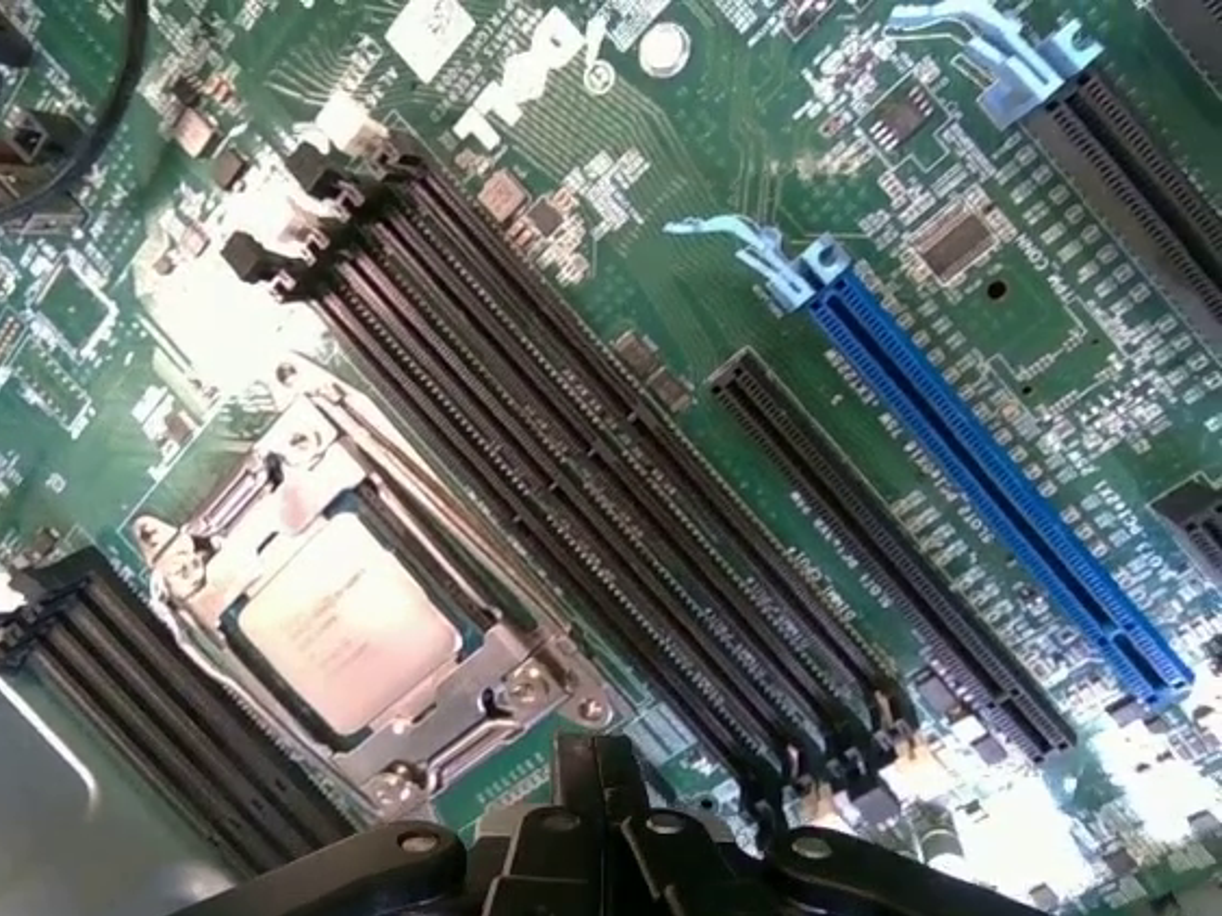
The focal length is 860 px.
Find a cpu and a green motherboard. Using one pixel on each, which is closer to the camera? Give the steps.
Cpu: at (346, 621), depth ≈ 18.5 cm
Green motherboard: at (550, 129), depth ≈ 15.0 cm
Depths: 15.0 < 18.5
Closer: green motherboard
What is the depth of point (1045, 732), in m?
0.149
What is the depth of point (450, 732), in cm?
18.8
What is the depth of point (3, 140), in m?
0.172
